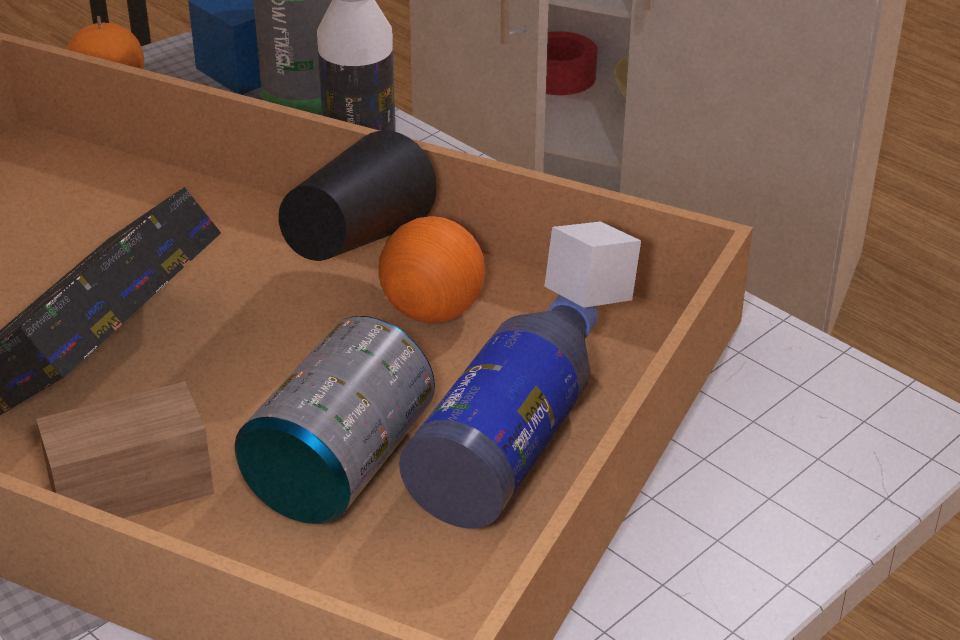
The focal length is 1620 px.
[INFO] camera range to the box at 99,296 (m): 0.960
[INFO] the box at 99,296 to the block at 129,452 dist (m): 0.113
[INFO] distance between the point at 252,385 and the point at 363,604 (m): 0.200
[INFO] front-most of the cup at 359,197, the point at 363,604: point at 363,604
[INFO] less depth (the point at 527,161 vs the block at 129,452): block at 129,452
[INFO] depth order the point at 37,31 vs the cube at 592,264 - farther: point at 37,31
[INFO] d(the cup at 359,197, the point at 37,31) (m): 2.312
